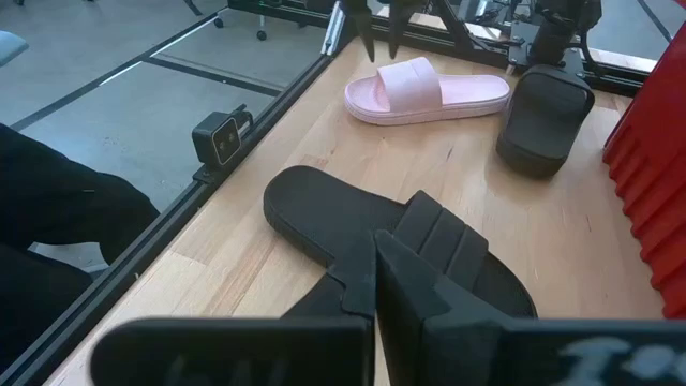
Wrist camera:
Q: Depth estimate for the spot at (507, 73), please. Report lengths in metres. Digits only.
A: 0.608
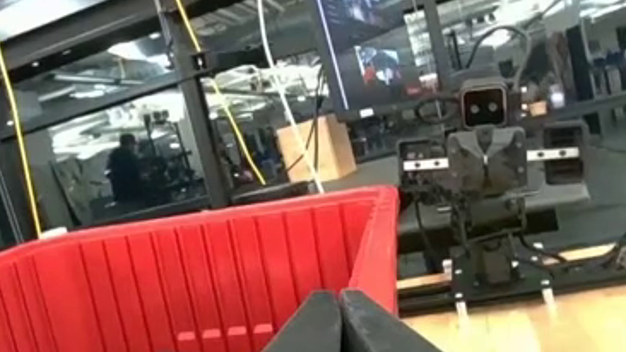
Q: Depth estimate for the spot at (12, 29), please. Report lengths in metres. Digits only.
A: 3.633
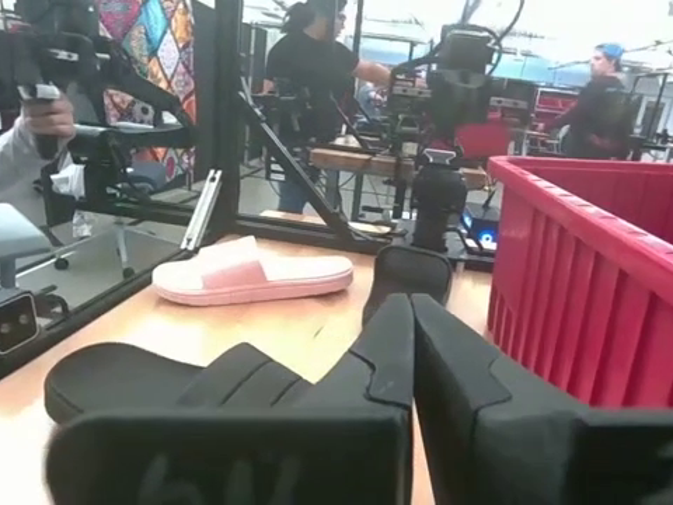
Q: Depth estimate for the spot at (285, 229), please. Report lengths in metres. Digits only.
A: 0.792
